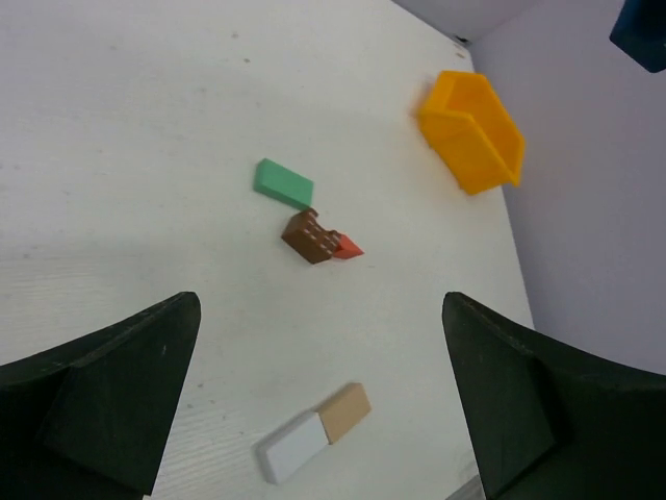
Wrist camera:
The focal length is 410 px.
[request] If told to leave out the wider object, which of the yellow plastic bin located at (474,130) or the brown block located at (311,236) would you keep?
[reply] the brown block
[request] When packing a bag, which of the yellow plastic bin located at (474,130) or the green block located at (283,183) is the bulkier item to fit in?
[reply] the yellow plastic bin
